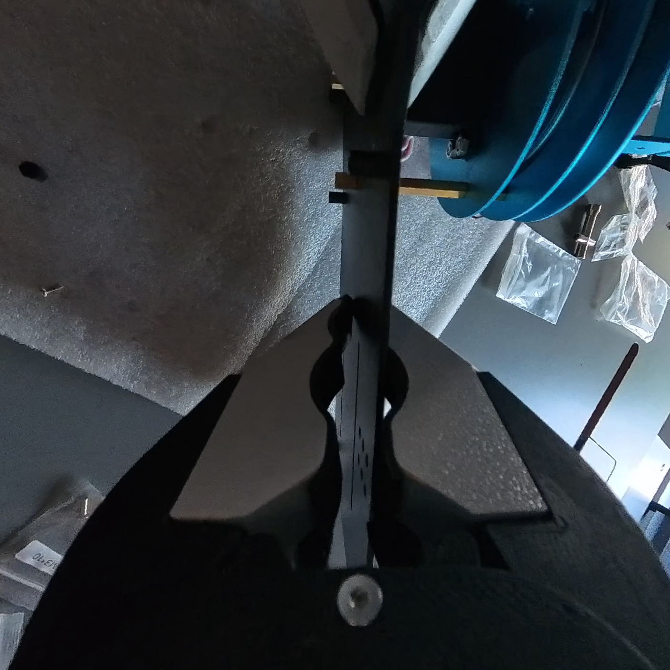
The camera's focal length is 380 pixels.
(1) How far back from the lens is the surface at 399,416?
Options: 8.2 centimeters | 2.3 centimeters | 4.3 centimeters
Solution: 8.2 centimeters
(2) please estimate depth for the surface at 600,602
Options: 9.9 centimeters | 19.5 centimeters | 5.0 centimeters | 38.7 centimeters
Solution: 5.0 centimeters
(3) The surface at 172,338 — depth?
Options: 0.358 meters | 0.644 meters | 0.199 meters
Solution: 0.199 meters
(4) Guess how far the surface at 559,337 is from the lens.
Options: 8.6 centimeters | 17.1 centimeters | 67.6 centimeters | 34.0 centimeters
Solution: 34.0 centimeters
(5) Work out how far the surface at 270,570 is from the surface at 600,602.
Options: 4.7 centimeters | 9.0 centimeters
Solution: 4.7 centimeters
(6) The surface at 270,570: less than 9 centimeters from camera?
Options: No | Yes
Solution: Yes
